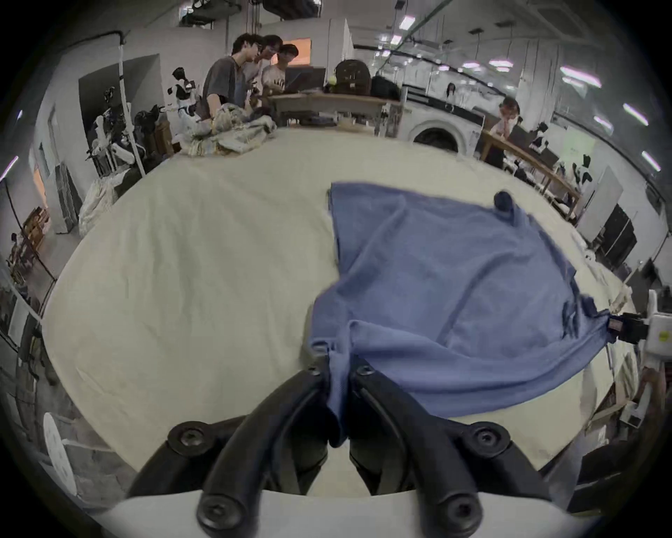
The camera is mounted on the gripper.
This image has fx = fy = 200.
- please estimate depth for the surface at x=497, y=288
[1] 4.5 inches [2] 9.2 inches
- 2
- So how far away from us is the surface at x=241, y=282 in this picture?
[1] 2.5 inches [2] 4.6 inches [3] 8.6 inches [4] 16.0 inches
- 3
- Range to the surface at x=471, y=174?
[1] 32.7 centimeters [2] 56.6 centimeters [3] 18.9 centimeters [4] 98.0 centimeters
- 2
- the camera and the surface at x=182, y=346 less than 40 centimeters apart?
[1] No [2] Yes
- 2
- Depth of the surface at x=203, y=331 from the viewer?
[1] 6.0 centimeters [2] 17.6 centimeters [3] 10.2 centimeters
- 2
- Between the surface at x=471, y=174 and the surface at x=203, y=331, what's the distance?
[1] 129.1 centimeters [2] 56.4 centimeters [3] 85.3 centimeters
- 3
